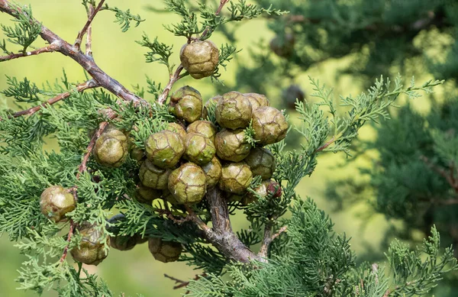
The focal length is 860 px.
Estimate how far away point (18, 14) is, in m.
0.624
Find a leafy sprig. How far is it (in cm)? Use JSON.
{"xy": [157, 52], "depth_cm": 66.5}
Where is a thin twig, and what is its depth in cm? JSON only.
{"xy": [79, 175], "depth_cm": 60.9}
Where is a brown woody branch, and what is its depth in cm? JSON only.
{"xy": [58, 98], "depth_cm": 63.4}
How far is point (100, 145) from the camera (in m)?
0.609
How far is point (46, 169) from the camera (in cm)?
62.7
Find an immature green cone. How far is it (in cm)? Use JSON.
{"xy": [90, 246], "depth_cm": 60.4}
